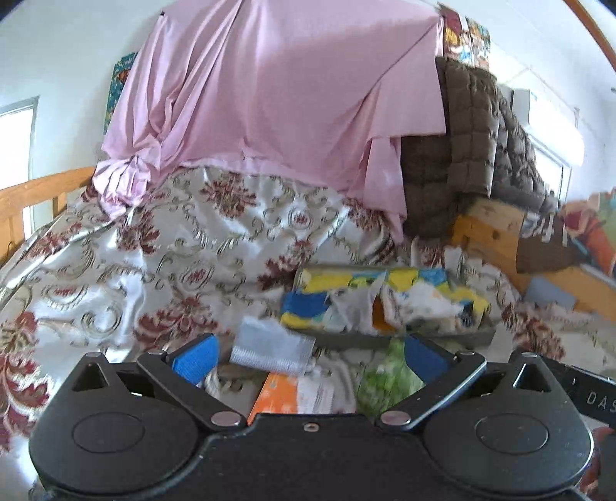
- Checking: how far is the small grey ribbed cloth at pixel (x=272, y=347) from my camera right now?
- approximately 29.9 centimeters
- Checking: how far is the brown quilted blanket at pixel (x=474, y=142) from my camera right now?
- approximately 67.6 centimeters
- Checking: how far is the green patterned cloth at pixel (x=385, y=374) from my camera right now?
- approximately 30.6 centimeters
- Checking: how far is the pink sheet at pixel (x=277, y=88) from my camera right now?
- approximately 96.7 centimeters
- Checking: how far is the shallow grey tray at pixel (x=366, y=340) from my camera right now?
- approximately 40.2 centimeters
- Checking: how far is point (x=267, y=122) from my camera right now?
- approximately 98.6 centimeters
